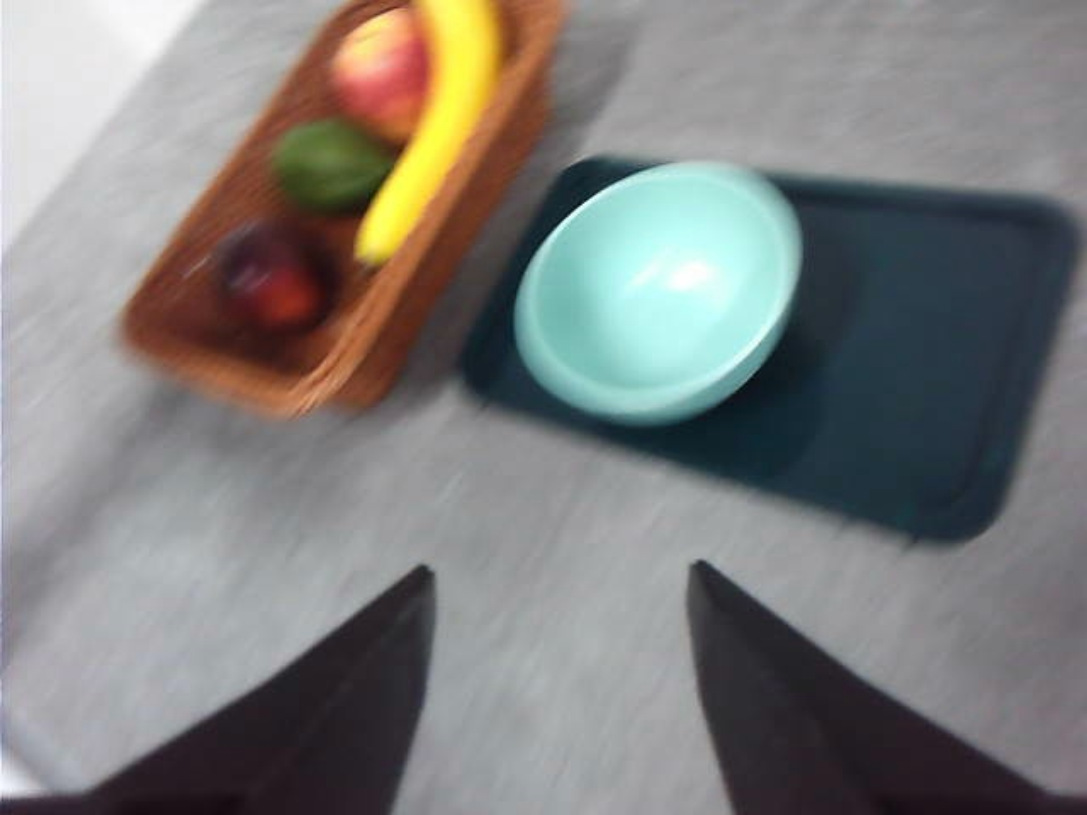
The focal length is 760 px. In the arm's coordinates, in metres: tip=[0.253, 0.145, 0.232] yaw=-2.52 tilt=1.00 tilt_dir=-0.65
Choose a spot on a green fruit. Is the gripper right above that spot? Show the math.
Green fruit: at (332, 162)
Where the gripper would land: (790, 760)
Offset right in the image ≈ -0.205 m
Offset up in the image ≈ 0.327 m
Image right, in the arm's axes = (cos(yaw), sin(yaw)) = (cos(-2.52), sin(-2.52)) = (-0.813, -0.582)
Image up, in the arm's axes = (-sin(yaw), cos(yaw)) = (0.582, -0.813)
Move = offset right · image right + offset up · image up = -0.205 · (-0.813, -0.582) + 0.327 · (0.582, -0.813) = (0.357, -0.147) m
Target = tip + move = (0.253, 0.145) + (0.357, -0.147) = (0.610, -0.002) m
Distance to move = √(0.357² + (-0.147)²) = 0.386 m
Lined up (within 0.02 m)? 0.386 ≥ 0.02, so no
